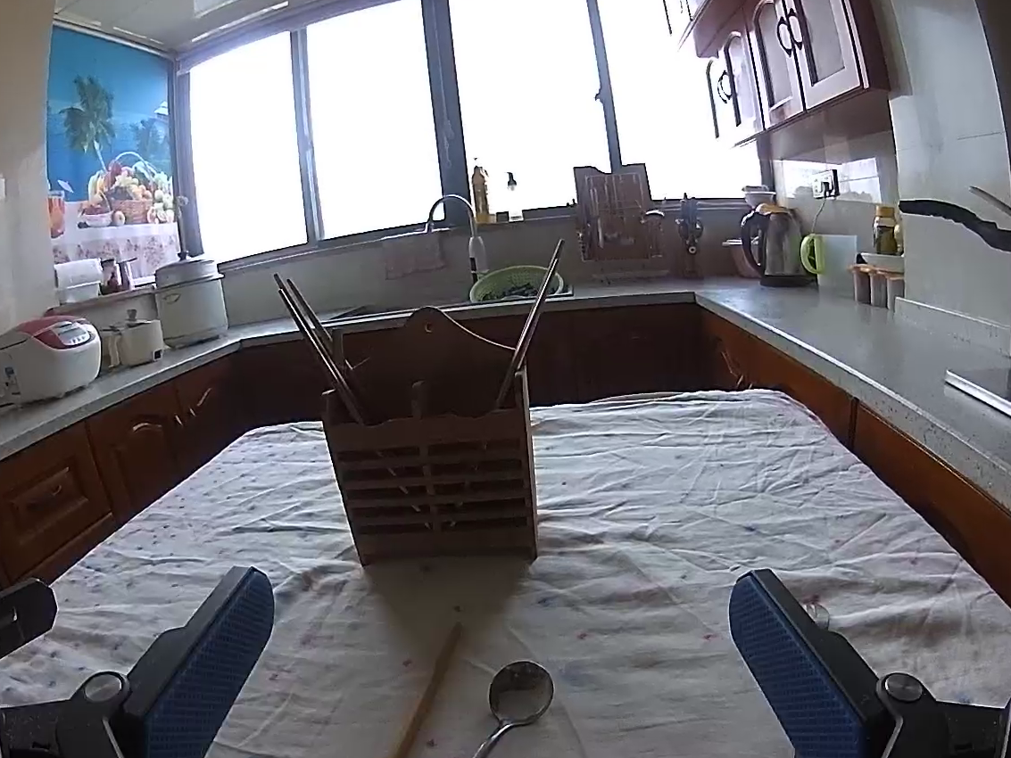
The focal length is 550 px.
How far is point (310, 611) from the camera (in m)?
0.349
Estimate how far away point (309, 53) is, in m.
1.996
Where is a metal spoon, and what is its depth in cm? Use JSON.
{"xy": [523, 690], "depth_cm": 25.0}
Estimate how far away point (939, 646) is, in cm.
21.6
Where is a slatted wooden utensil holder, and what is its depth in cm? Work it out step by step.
Location: (439, 477)
Edges: (419, 311), (435, 555)
Size in pixels = sqrt((435 - 419)**2 + (555 - 311)**2) = 245 px
Real size ~ 18.7 cm
Distance = focal length * real size / size in pixels = 550 * 18.7 / 245 = 42.0 cm
